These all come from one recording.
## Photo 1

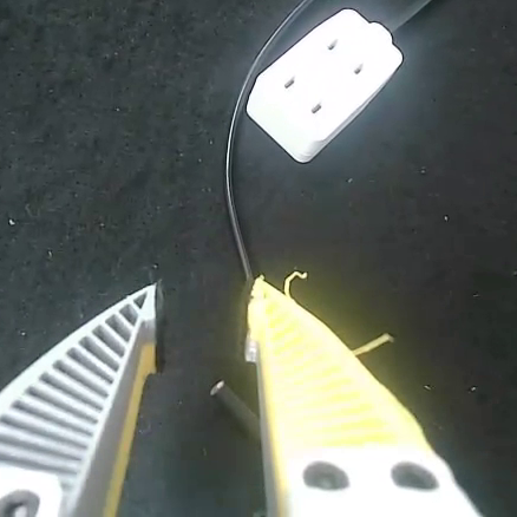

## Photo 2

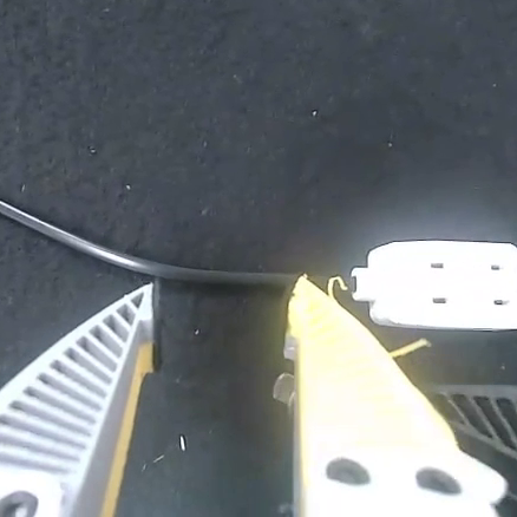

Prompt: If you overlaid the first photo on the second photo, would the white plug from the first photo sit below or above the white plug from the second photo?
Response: above

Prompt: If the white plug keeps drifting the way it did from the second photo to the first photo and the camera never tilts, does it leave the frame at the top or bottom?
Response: top

